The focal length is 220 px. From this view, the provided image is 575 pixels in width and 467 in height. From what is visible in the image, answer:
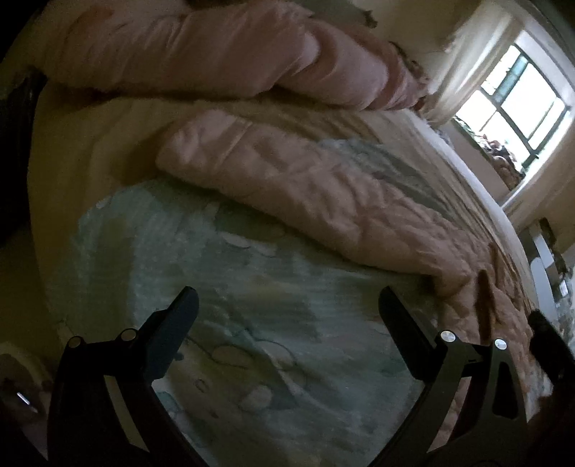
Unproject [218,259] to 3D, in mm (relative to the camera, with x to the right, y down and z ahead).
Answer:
(-53, 24, 166)

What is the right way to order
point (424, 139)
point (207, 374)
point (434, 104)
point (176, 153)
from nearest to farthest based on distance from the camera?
point (207, 374)
point (176, 153)
point (424, 139)
point (434, 104)

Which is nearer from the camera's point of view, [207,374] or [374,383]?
[207,374]

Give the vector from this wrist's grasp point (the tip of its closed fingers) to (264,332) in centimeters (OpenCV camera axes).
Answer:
(-1.5, 3.8, 1.3)

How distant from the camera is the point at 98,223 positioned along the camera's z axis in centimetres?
13.4

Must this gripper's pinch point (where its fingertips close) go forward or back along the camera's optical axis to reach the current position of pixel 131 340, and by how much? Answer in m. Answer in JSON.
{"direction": "back", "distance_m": 0.073}

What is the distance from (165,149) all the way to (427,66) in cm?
281.1

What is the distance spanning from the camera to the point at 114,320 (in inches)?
4.08

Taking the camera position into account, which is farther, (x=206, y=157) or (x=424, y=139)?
(x=424, y=139)

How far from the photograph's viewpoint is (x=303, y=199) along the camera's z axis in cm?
21.1

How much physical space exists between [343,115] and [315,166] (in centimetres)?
36.7

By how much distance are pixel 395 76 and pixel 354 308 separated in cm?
78.5

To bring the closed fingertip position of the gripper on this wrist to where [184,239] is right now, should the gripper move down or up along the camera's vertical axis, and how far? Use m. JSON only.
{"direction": "up", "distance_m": 0.027}

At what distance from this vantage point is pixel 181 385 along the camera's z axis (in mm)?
104

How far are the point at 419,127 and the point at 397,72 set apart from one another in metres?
0.596

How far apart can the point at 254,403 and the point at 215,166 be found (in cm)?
19.6

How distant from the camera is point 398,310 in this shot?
8.6 cm

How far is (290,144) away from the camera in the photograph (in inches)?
10.48

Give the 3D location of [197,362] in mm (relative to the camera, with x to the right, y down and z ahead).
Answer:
(-58, 86, 116)

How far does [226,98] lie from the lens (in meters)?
0.354

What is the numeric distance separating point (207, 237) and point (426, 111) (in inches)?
100.89

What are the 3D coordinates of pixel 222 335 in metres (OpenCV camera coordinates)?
(-0.043, 0.071, 0.132)

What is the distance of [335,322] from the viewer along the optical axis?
0.170 m

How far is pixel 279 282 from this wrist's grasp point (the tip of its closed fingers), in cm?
4.4

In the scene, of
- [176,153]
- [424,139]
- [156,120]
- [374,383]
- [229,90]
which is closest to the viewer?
[374,383]

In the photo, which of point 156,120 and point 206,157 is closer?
point 206,157

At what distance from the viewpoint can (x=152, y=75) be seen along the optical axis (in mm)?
256
